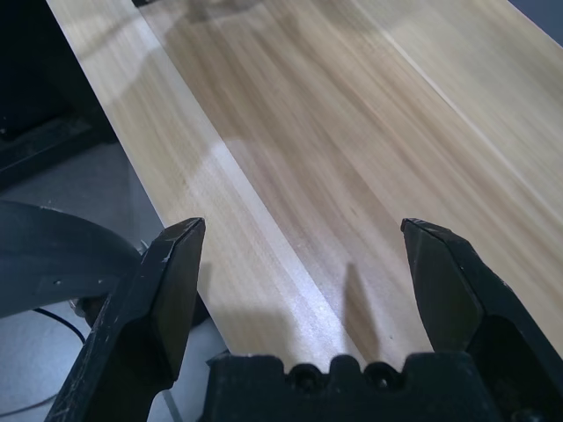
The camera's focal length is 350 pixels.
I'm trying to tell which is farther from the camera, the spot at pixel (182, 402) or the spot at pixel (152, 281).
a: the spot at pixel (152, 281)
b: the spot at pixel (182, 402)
b
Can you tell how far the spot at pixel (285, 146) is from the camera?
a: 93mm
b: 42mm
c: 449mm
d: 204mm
d
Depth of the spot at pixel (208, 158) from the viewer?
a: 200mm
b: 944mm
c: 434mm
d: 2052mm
a
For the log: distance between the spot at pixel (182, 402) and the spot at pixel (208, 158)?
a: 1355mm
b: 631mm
b
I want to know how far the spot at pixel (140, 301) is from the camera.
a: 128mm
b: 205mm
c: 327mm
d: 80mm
d
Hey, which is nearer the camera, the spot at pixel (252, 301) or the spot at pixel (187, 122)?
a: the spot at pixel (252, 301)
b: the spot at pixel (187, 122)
a
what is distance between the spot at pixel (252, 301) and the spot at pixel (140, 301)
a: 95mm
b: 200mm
a
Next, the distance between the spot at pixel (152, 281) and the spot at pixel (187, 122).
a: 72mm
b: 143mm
b
